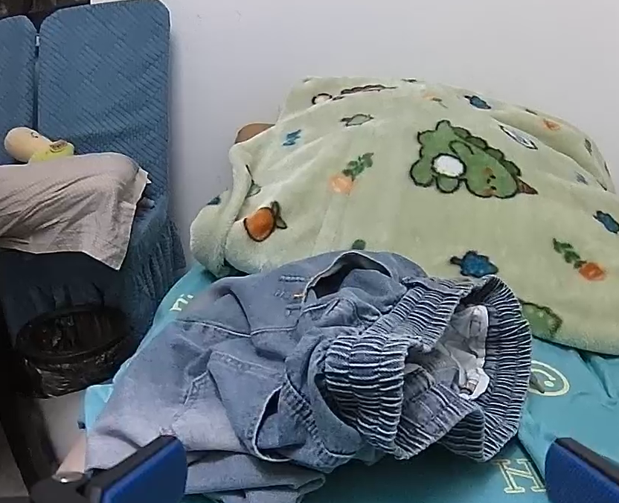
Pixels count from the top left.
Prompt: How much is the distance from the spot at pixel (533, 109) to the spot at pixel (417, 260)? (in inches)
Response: 29.2 inches

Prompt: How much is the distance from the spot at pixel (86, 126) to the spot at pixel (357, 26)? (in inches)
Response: 25.8 inches

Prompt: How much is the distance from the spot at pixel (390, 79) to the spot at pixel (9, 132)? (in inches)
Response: 34.2 inches

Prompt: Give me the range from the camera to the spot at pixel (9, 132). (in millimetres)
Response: 1122 millimetres

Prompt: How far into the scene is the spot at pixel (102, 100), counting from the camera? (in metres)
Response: 1.181 metres

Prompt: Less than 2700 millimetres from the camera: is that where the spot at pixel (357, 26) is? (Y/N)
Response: Y

